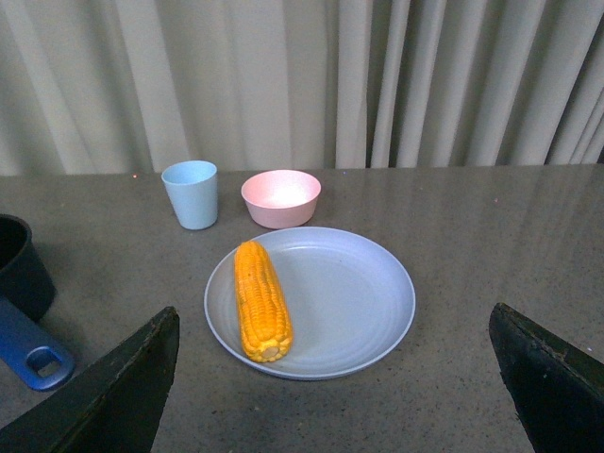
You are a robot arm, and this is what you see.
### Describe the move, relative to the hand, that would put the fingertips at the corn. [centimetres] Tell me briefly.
You'd move 4.2 cm left, 17.2 cm down and 17.5 cm forward.

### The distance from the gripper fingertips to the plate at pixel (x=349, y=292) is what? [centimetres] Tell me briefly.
I'd put it at 33.1 cm.

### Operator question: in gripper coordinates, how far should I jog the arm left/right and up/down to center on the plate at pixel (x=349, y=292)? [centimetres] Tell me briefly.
The gripper should go 4.4 cm right and 20.3 cm down.

